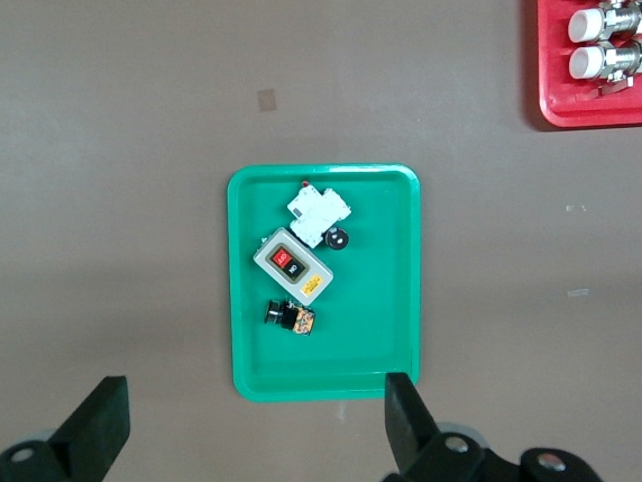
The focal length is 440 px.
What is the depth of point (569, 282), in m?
0.642
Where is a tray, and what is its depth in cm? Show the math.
Location: (364, 337)
Endpoints: (323, 165), (326, 399)
Size in the image = sqrt((326 - 323)**2 + (399 - 165)**2) = 234 px
Physical size ~ 32.7 cm
Depth = focal length * physical size / size in the image = 440 * 32.7 / 234 = 61.5 cm
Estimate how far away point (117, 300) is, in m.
0.619
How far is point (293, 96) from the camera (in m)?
0.605
